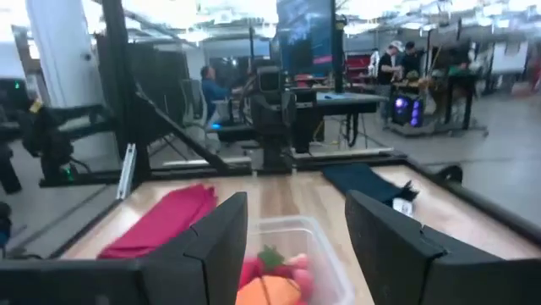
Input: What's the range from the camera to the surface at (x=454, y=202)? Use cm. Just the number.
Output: 54.0
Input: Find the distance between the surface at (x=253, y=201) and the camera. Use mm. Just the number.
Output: 598
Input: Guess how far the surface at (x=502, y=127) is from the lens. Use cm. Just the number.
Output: 411.7
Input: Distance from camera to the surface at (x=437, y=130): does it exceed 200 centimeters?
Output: yes
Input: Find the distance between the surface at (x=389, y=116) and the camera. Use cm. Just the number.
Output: 437.4
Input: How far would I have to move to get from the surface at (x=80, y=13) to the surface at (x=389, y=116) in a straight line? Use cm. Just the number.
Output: 414.9
